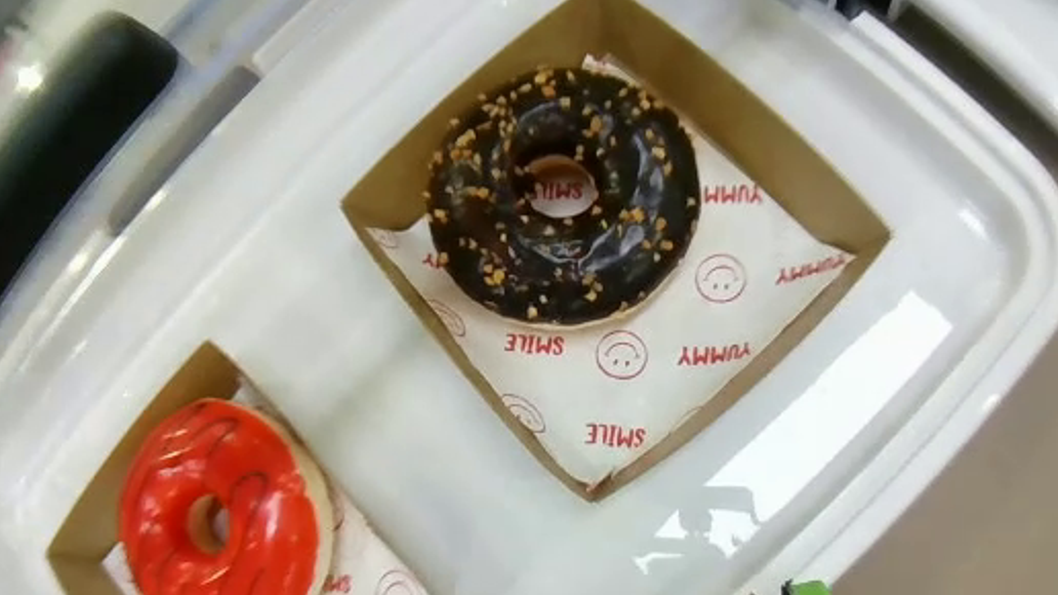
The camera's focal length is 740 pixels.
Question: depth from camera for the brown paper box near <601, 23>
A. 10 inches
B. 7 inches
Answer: A

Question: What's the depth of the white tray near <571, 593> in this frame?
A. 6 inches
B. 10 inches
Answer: B

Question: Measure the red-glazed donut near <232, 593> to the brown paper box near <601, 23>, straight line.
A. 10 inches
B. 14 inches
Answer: A

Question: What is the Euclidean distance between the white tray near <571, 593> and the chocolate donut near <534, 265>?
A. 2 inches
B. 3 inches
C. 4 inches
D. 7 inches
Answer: C

